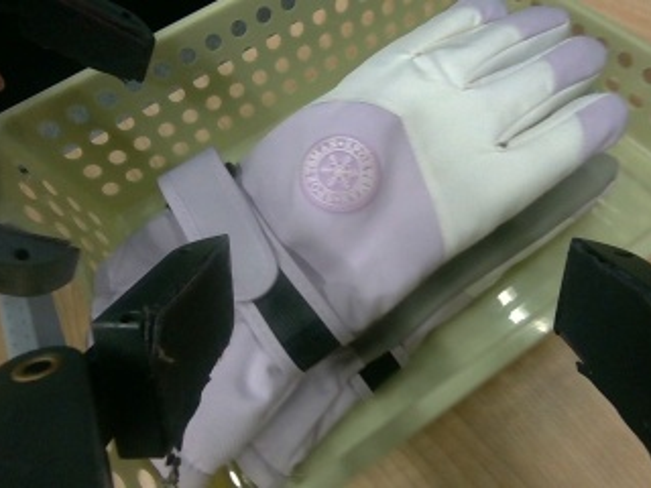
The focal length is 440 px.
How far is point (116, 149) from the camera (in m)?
0.235
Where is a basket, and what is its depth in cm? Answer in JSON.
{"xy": [72, 155], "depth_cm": 22.3}
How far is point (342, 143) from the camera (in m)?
0.168
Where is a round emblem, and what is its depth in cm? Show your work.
Position in the image: (340, 165)
Edges: (302, 173), (377, 173)
Apparent size = 377 - 302 = 75 px
Actual size: about 2.8 cm
Distance = focal length * actual size / apparent size = 440 * 2.8 / 75 = 16.4 cm
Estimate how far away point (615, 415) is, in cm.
18.0
